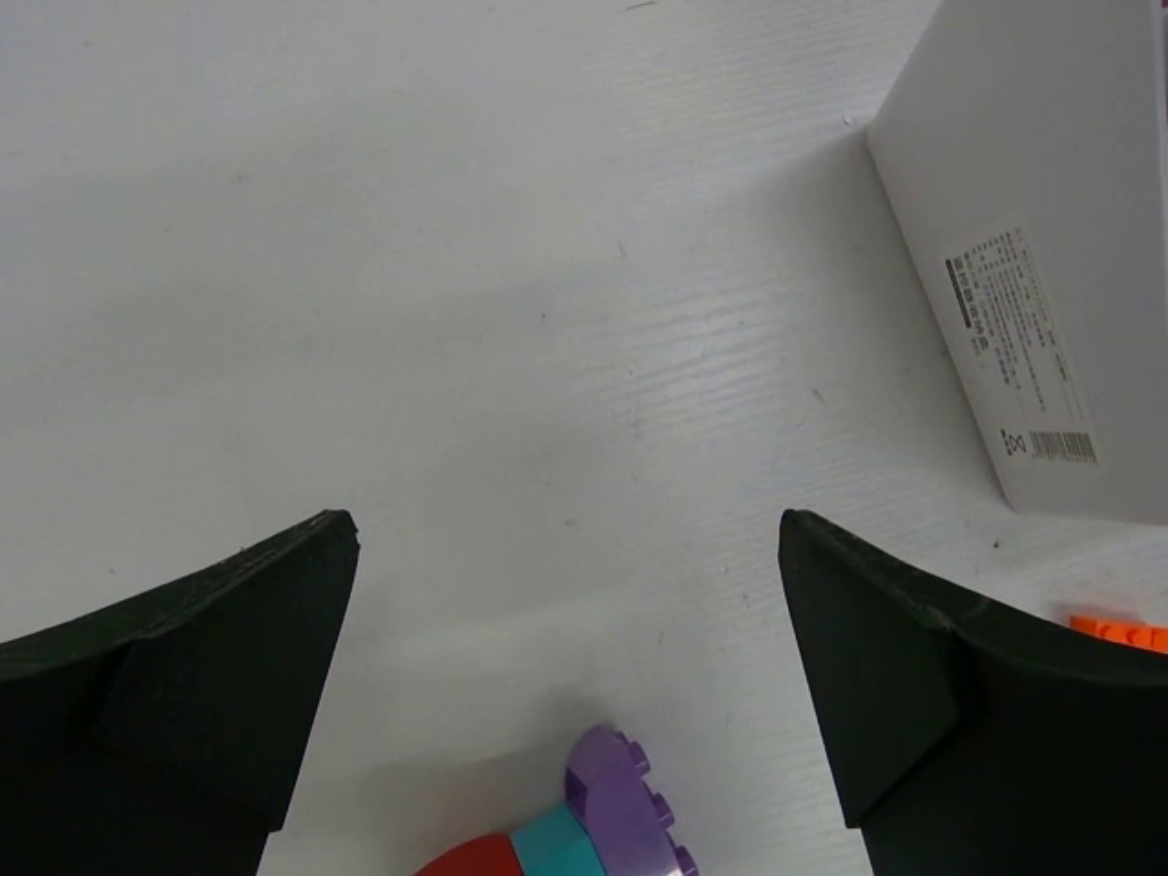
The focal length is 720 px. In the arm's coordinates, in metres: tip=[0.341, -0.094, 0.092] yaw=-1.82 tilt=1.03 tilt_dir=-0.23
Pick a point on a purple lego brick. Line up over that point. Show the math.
Purple lego brick: at (626, 820)
Spot straight below the gripper: (581, 535)
Offset right in the image ≈ 0.013 m
Offset up in the image ≈ -0.077 m
Image right, in the arm's axes = (cos(yaw), sin(yaw)) = (cos(-1.82), sin(-1.82)) = (-0.247, -0.969)
Image up, in the arm's axes = (-sin(yaw), cos(yaw)) = (0.969, -0.247)
Move = offset right × image right + offset up × image up = 0.013 × (-0.247, -0.969) + (-0.077) × (0.969, -0.247) = (-0.078, 0.006) m
Goal = tip + move = (0.341, -0.094) + (-0.078, 0.006) = (0.263, -0.088) m
Distance to move = √((-0.078)² + 0.006²) = 0.078 m
Lined up already (within 0.02 m)? 0.078 ≥ 0.02, so no
